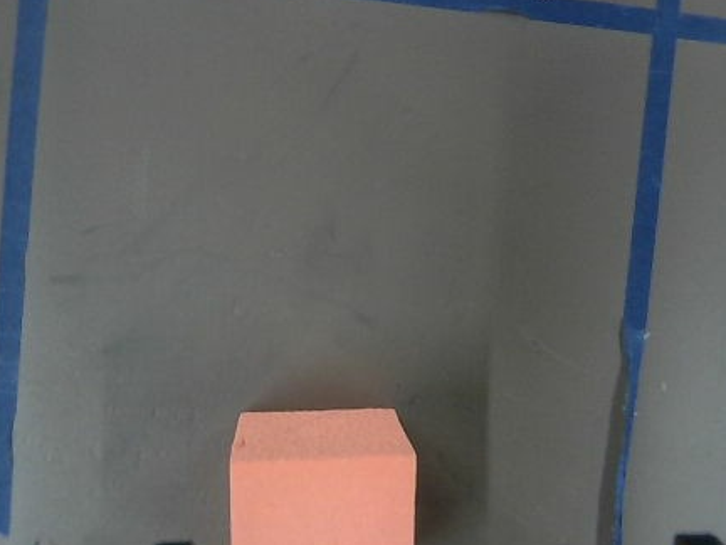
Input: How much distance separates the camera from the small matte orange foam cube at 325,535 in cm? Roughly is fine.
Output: approx. 24 cm
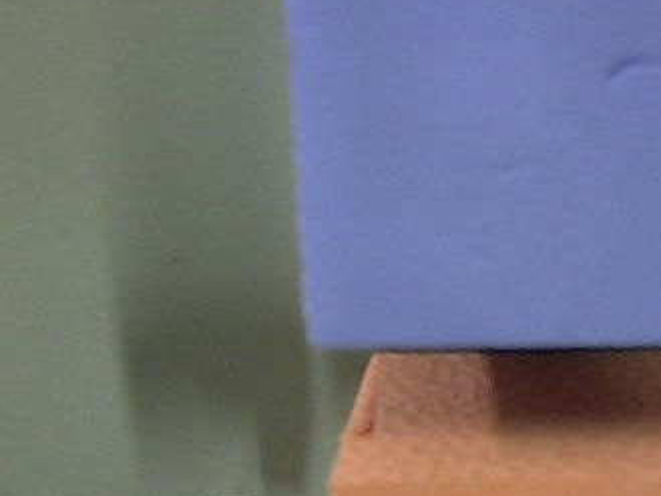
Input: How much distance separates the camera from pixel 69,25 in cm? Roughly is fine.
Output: approx. 17 cm
